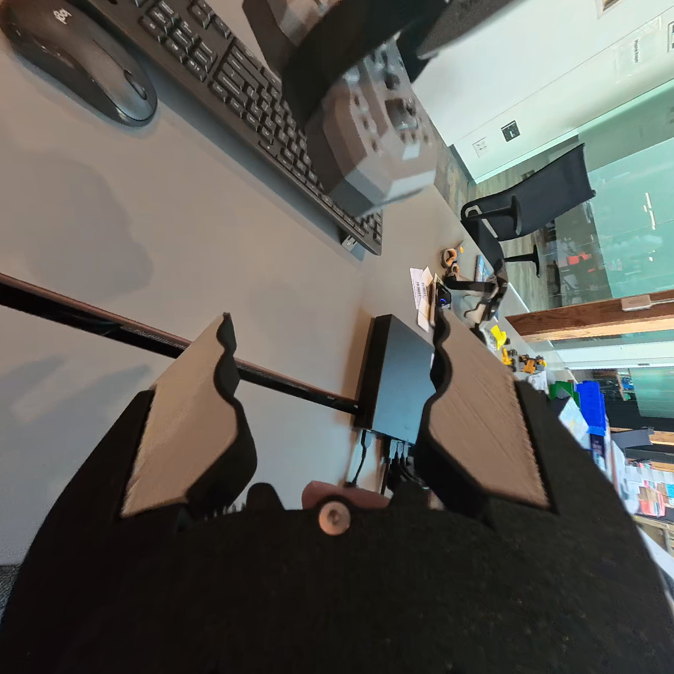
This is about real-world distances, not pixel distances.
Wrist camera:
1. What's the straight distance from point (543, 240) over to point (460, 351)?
558.1 centimeters
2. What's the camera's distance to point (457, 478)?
6.4 centimeters
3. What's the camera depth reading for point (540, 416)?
7.8 centimeters
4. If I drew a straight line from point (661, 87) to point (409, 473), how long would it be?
363.2 centimeters
